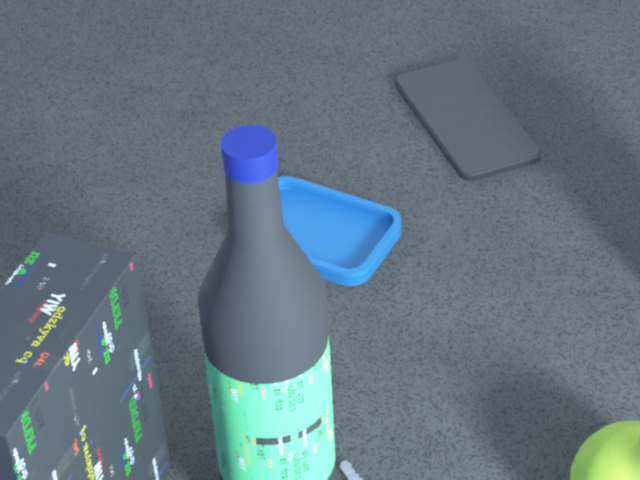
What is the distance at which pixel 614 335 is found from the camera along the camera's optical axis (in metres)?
1.146

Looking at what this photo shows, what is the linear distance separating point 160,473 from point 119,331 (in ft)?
0.507

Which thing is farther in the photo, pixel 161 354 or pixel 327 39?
pixel 327 39

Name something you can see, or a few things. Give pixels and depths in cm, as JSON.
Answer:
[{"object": "bottle", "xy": [265, 330], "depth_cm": 89.3}, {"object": "phone", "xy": [467, 120], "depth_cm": 133.1}]

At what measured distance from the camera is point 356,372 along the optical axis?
3.704ft

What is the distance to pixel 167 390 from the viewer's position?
3.685ft

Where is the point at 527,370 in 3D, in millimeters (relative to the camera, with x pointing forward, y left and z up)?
(1124, -149, -94)

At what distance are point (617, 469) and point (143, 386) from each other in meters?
0.301

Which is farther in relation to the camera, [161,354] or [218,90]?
[218,90]

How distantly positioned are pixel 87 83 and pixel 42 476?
0.588 meters

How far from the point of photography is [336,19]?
4.814ft

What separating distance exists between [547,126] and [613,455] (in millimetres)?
432

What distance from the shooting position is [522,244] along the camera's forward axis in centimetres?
122.4

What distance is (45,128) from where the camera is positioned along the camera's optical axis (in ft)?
4.461

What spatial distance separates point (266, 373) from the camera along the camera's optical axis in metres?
0.913

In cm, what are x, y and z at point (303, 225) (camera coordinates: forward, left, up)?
(124.6, 1.3, 1.2)

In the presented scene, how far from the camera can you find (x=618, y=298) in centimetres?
117.5

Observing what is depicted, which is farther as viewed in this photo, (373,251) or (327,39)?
(327,39)
